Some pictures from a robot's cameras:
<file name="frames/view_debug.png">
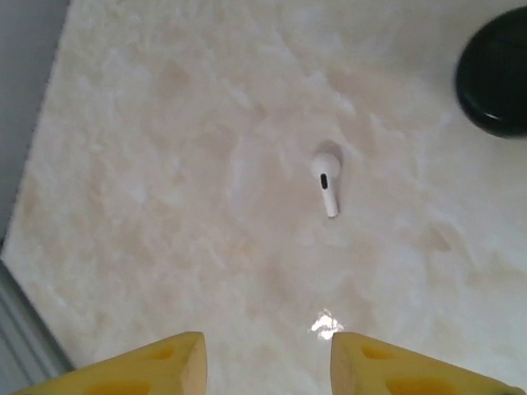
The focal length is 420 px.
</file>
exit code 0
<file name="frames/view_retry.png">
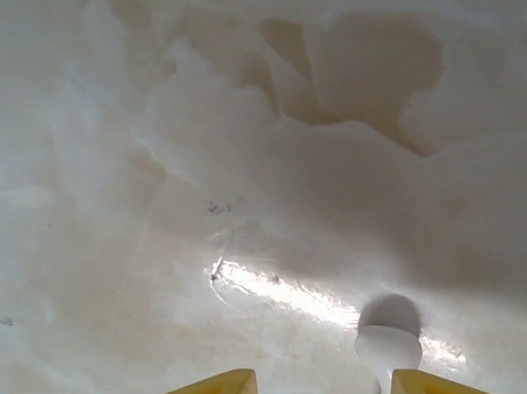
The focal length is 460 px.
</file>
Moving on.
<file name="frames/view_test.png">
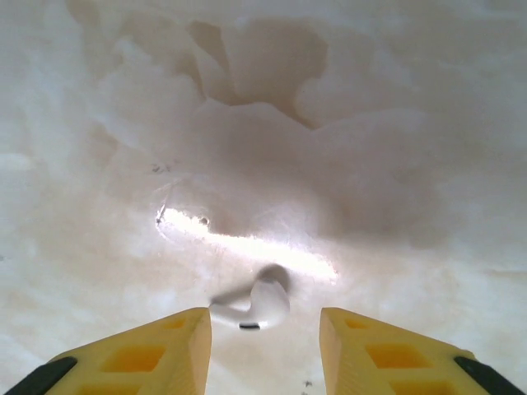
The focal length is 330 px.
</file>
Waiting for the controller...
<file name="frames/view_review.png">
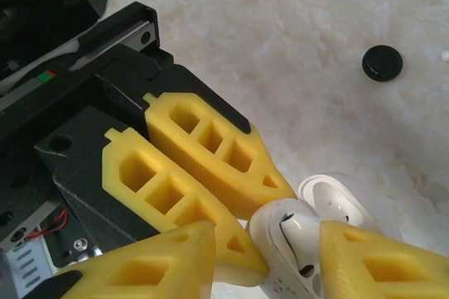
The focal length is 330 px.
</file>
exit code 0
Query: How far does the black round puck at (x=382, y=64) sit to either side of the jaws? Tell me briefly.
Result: Roughly 0.146 meters right.
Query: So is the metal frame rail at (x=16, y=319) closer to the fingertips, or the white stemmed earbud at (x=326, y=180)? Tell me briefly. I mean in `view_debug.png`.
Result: The white stemmed earbud — that one's closer.
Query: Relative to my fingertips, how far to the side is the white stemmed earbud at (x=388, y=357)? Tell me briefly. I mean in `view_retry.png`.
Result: I'd say 0.016 meters right.
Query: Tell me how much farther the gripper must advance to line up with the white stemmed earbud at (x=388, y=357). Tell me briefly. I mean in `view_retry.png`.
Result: I'd say 0.020 meters.
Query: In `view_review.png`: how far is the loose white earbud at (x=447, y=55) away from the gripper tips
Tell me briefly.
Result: That's about 0.408 meters.
